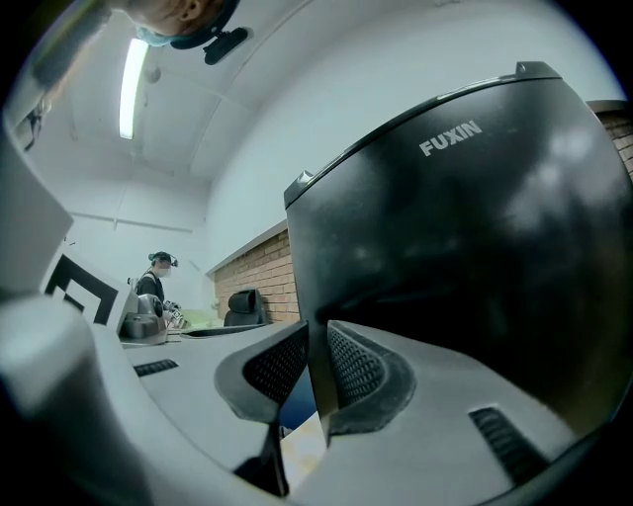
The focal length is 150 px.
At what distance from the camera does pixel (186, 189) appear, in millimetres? approximately 2104 mm
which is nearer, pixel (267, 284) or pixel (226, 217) pixel (267, 284)
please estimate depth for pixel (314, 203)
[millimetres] approximately 157 mm
